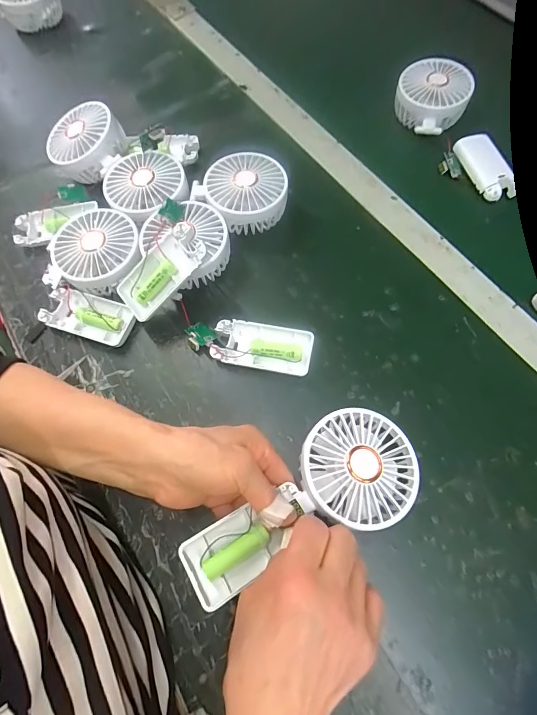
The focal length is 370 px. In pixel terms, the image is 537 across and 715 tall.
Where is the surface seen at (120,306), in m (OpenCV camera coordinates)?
(-0.149, -0.051, 0.373)

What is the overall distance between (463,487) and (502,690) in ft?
0.444

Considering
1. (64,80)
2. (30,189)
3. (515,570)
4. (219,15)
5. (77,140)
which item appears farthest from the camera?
(219,15)

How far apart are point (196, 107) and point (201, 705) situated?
64.0 cm

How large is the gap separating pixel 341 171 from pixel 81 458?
408 mm

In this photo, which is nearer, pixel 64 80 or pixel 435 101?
pixel 435 101

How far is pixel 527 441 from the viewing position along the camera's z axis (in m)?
0.319

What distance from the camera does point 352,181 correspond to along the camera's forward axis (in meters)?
0.434

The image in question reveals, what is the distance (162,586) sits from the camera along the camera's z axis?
29.2 centimetres

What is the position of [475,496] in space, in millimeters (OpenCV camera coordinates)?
(173, 116, 310)

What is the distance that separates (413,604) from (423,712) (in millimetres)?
64

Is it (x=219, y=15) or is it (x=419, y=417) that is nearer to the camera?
(x=419, y=417)

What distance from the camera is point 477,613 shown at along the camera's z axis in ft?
0.931

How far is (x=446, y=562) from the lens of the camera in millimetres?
297

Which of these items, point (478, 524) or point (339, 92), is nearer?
point (478, 524)

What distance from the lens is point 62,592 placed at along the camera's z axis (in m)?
0.194

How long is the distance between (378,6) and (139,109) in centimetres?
59.4

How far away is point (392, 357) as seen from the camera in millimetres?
354

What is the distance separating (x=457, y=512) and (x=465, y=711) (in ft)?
0.424

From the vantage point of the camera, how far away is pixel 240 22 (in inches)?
32.95

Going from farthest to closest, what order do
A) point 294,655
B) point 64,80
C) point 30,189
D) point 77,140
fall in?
point 64,80, point 30,189, point 77,140, point 294,655

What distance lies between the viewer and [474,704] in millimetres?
259

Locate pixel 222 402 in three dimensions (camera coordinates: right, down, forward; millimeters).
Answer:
(-43, 42, 345)
